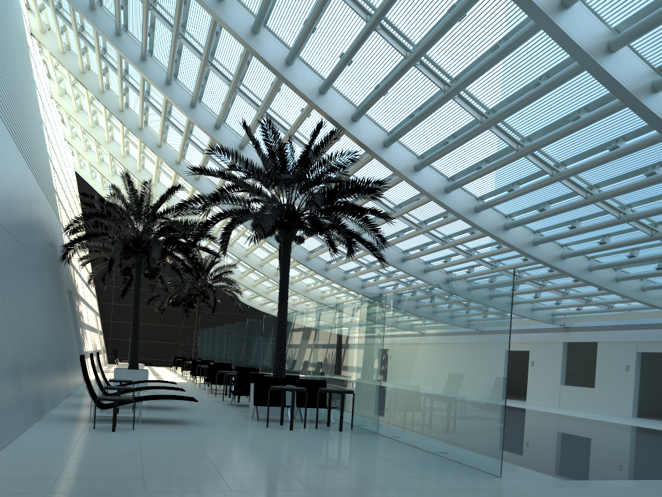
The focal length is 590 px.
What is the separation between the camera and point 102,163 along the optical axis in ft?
119

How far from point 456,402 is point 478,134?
629 centimetres

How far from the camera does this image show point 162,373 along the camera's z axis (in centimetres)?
3133

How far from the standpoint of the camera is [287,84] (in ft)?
47.5

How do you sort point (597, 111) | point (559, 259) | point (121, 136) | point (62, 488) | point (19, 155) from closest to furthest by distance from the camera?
point (62, 488)
point (597, 111)
point (19, 155)
point (559, 259)
point (121, 136)

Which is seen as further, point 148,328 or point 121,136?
point 148,328

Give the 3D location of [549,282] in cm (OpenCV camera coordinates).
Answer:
(724, 114, 1976)

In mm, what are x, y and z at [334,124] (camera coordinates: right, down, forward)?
(70, -2848, 14735)

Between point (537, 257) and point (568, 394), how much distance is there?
9496mm

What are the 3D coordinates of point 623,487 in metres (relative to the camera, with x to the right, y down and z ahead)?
(3.63, 2.92, 6.92)

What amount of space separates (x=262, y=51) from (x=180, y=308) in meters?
31.2

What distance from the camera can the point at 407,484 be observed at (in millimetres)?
6321

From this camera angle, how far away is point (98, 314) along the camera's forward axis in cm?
3803

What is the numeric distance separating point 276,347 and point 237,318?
101 feet

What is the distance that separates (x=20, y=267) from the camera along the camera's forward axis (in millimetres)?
10949

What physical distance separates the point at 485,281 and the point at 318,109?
7770mm

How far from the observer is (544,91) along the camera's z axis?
420 inches

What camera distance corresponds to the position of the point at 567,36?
9111mm

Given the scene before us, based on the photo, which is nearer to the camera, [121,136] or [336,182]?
[336,182]

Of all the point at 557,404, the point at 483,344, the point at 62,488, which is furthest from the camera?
the point at 557,404

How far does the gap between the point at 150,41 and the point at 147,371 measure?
983cm

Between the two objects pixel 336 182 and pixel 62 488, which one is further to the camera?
pixel 336 182

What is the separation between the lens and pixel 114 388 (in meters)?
11.4
